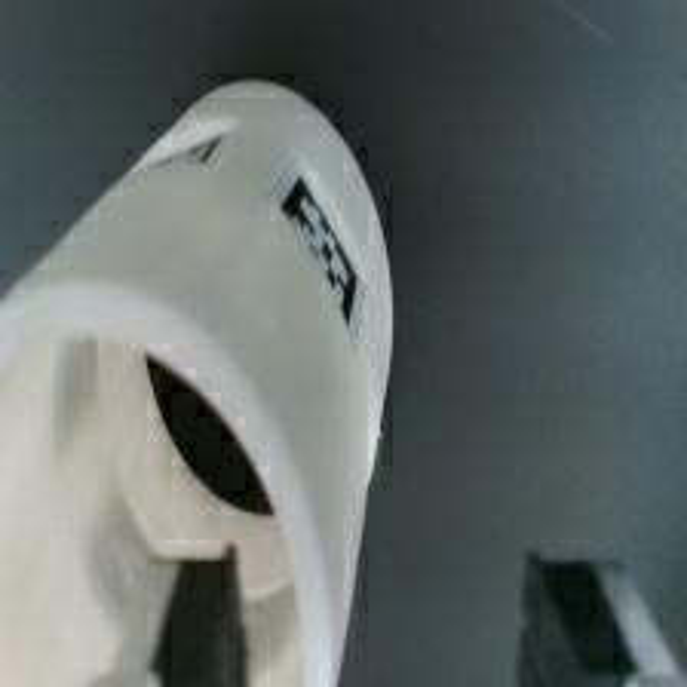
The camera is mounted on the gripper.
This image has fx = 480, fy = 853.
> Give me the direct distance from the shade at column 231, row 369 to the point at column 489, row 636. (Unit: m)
It's about 0.150 meters.
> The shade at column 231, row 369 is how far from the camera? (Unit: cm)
I'd estimate 6.3 centimeters.
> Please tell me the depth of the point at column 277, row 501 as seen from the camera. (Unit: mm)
Approximately 64 millimeters.
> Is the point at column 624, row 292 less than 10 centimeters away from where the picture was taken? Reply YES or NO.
NO
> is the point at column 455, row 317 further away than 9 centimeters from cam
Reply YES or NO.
YES
